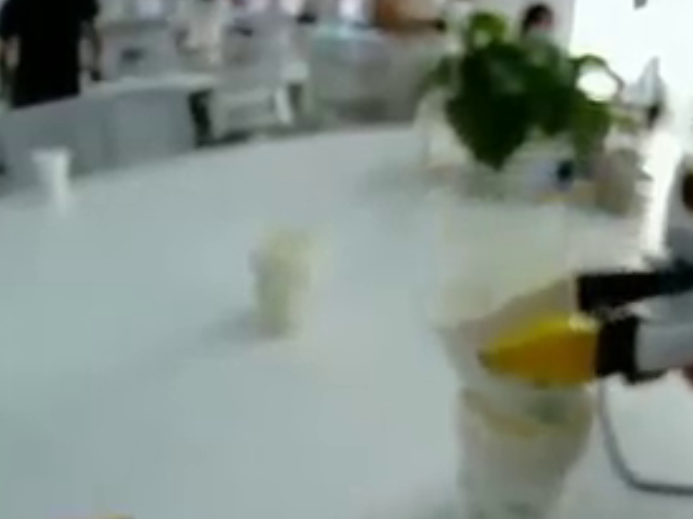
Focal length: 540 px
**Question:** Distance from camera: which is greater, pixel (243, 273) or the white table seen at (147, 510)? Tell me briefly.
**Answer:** Looks like pixel (243, 273).

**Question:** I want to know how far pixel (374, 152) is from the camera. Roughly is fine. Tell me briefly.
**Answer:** The camera is 1296 millimetres from pixel (374, 152).

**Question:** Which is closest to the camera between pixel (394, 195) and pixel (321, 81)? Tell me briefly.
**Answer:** Looks like pixel (394, 195).

